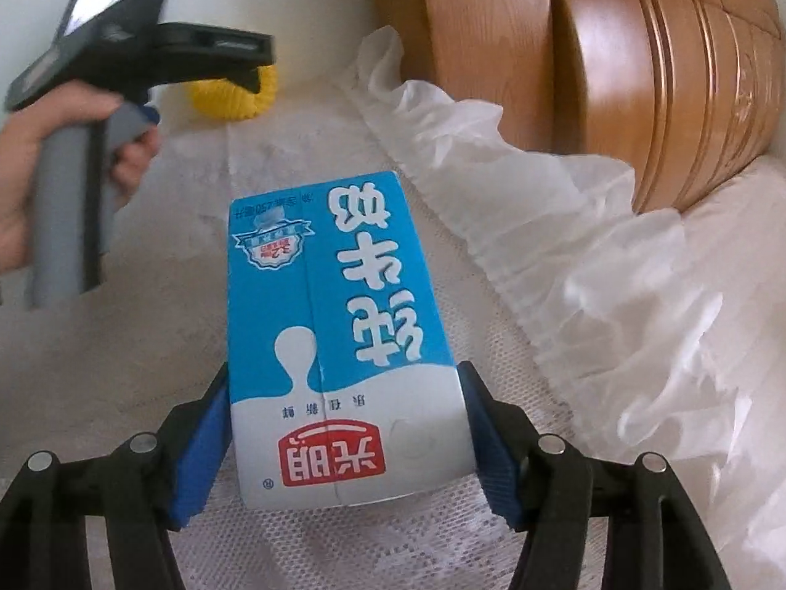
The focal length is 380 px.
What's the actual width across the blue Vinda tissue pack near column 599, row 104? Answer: No blue Vinda tissue pack in this image.
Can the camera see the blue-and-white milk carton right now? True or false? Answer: True.
